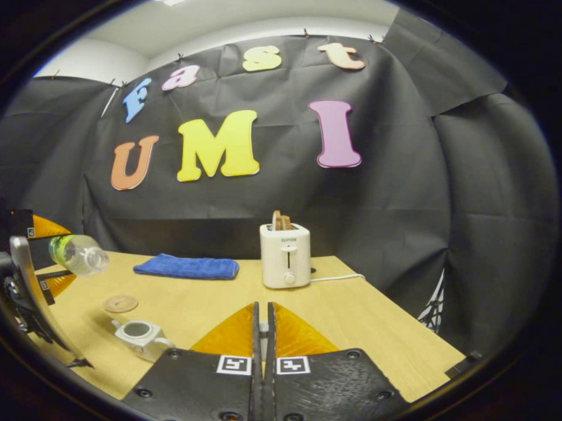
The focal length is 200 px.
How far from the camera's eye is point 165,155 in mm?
717

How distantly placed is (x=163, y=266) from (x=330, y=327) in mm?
555

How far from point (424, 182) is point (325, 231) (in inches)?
17.82

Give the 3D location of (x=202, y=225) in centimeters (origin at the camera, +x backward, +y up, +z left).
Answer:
(-70.0, -6.4, 30.0)

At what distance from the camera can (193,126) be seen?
0.710m

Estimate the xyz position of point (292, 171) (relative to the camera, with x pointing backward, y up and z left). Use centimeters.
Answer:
(-66.8, 15.6, -4.3)

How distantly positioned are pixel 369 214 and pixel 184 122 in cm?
88.2

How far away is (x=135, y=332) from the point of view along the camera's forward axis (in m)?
0.151

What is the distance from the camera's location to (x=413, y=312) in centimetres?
55.5

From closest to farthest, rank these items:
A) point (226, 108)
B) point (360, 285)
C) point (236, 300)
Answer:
point (236, 300)
point (360, 285)
point (226, 108)

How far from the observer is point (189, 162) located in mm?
714

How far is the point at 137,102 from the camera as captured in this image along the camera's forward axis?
732mm

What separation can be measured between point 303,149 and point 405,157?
0.393m

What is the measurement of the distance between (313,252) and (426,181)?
0.550 meters

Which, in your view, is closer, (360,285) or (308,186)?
(360,285)

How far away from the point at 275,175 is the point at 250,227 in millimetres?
229

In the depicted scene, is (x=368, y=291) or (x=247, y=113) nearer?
(x=368, y=291)

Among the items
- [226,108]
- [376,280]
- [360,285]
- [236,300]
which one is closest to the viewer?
[236,300]

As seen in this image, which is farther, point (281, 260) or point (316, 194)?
point (316, 194)

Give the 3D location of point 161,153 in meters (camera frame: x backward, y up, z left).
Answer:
(-0.718, 0.300, 0.529)

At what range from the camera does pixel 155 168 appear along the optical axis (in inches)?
28.19

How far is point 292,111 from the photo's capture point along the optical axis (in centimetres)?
66.6

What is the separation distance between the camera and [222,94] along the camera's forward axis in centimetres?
70.4
